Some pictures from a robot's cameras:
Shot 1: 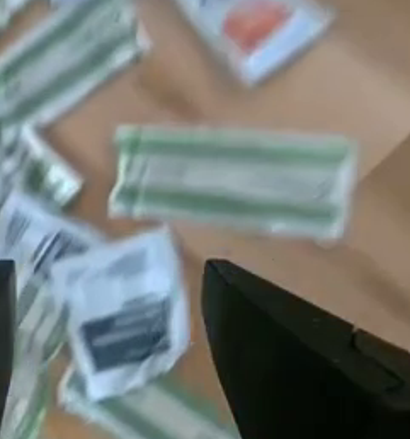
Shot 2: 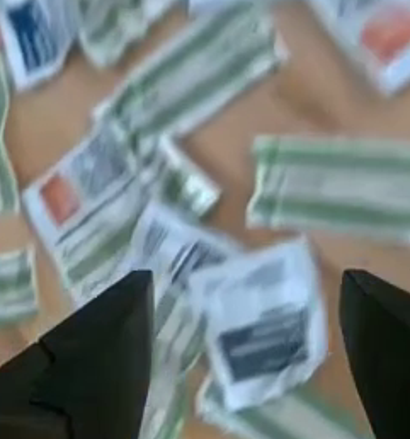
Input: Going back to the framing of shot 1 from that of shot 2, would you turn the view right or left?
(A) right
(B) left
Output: (A)
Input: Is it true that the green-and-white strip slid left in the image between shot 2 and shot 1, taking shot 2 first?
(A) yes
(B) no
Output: (A)
